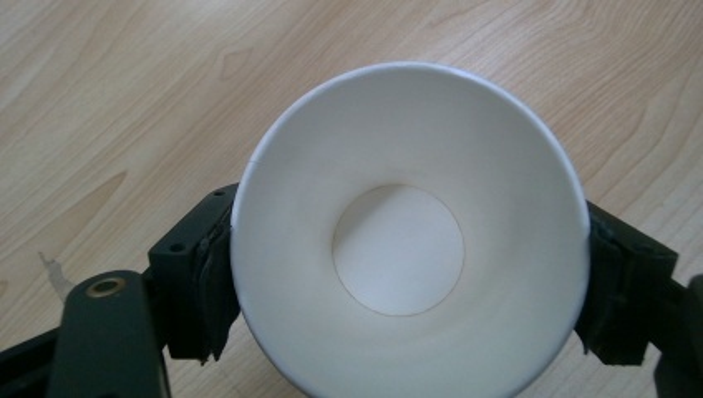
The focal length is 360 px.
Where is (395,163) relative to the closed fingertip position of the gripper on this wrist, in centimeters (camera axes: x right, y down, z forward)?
(0.4, -1.3, 0.3)

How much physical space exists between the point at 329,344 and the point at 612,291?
0.060 metres

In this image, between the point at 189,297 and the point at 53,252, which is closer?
the point at 189,297

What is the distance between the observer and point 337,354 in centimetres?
8.4

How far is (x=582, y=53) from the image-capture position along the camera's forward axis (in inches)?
6.37

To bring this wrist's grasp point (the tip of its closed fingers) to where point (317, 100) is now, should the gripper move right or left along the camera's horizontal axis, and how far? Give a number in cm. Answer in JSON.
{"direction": "left", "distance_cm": 1.7}

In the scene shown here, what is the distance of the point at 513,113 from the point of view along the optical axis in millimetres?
78

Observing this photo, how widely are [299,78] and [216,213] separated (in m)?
0.110

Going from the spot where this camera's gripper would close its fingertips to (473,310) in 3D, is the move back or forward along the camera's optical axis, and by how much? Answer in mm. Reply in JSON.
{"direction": "back", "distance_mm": 18}

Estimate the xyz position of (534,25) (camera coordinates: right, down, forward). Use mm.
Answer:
(85, -81, 167)

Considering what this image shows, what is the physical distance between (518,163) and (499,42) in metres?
0.108

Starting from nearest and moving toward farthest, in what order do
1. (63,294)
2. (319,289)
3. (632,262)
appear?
1. (632,262)
2. (319,289)
3. (63,294)

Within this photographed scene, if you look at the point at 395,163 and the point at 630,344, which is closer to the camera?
the point at 630,344

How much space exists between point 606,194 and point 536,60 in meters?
0.067

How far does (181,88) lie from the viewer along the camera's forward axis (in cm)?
17.6

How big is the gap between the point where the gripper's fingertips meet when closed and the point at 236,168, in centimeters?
8.4

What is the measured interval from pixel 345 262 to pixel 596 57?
14.5 centimetres

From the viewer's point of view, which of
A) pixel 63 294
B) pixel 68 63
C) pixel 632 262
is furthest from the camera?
pixel 68 63

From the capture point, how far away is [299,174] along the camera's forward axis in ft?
0.305

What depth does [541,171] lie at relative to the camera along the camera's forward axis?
80 mm

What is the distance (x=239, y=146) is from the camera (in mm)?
167

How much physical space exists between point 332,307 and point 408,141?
0.169 ft

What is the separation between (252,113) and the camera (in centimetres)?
17.0

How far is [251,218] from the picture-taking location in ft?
0.267

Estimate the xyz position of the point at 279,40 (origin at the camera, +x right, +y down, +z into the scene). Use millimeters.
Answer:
(-35, -78, 177)

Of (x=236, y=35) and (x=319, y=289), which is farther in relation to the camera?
(x=236, y=35)

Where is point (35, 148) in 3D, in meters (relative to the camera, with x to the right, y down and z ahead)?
(-0.155, -0.025, 0.175)
